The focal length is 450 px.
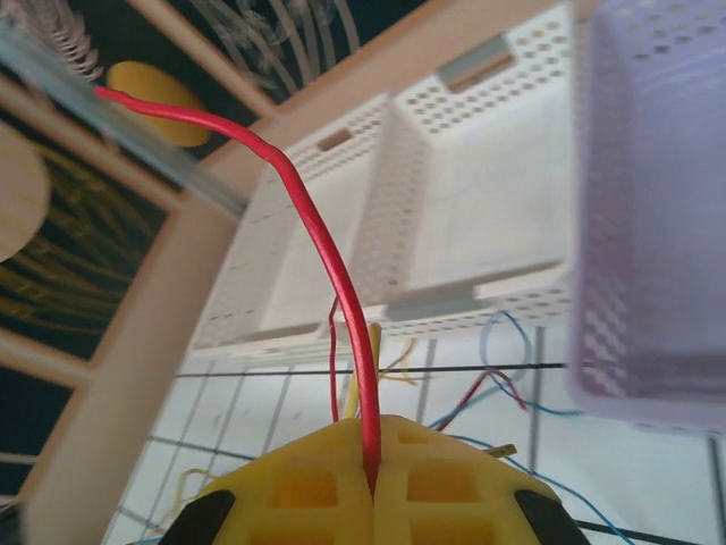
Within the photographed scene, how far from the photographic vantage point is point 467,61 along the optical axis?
0.466m

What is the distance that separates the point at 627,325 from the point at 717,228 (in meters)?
0.087

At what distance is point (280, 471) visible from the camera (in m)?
0.070

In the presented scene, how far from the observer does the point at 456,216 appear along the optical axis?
1.538 ft

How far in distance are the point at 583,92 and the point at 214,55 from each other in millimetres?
540

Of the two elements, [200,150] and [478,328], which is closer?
[478,328]

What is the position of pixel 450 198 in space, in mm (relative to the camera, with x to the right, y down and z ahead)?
(96, -86, 489)

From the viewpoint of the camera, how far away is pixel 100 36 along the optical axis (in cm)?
67.2

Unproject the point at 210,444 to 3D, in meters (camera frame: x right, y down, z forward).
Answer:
(-0.194, 0.212, 0.566)

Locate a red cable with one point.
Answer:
[329, 261]

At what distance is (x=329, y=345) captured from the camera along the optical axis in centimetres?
42.3

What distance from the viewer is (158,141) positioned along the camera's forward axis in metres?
0.841

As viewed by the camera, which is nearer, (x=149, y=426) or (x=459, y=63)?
(x=459, y=63)

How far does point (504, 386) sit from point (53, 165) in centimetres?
78.0

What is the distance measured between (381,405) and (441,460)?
350 mm

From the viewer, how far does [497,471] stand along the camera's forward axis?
6.8 centimetres

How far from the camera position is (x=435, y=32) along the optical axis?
54.9 centimetres

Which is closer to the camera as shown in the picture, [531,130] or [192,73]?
[531,130]
